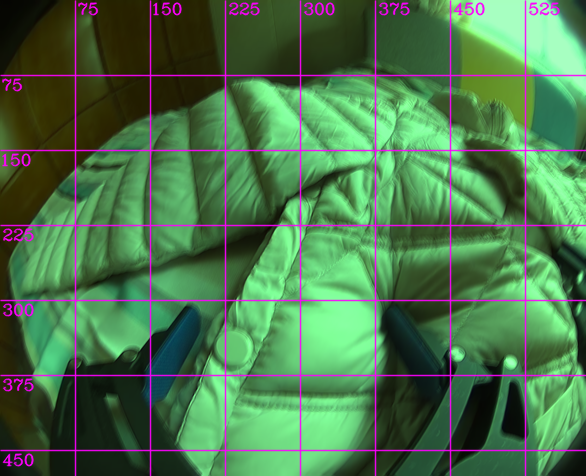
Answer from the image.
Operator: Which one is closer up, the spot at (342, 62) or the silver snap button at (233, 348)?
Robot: silver snap button at (233, 348)
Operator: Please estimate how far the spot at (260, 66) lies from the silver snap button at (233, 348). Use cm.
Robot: 143.3
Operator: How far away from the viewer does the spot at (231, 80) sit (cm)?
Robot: 113.7
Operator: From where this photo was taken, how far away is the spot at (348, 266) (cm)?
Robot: 10.8
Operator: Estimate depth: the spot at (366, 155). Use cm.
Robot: 14.2
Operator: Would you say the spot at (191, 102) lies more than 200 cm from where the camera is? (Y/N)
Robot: N
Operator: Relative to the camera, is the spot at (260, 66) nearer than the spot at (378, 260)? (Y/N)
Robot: N
